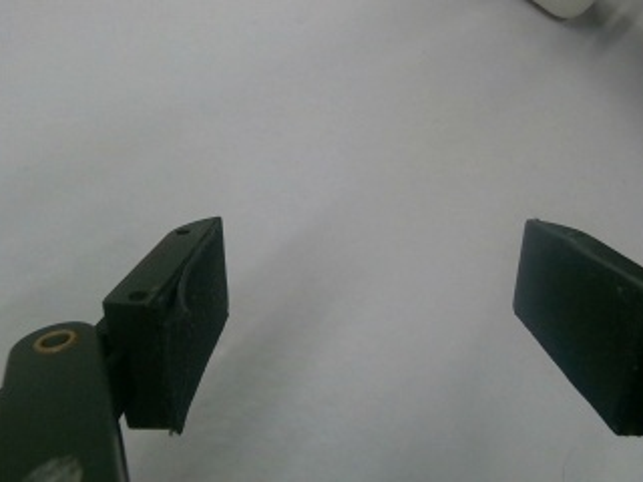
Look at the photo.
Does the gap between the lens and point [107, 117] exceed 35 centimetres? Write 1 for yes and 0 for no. 0
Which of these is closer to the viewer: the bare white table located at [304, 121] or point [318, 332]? Point [318, 332], by the look of it.
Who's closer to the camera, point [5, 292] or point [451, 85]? Point [5, 292] is in front.
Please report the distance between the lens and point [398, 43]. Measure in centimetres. The depth is 24.8 centimetres.
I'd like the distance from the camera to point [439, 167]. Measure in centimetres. Depth: 21.0 centimetres.
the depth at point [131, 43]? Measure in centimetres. Depth: 19.7 centimetres.
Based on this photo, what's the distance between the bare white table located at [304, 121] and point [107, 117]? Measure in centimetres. It's about 8.2 centimetres.
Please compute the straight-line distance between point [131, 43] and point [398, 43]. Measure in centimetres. 14.1 centimetres or so.
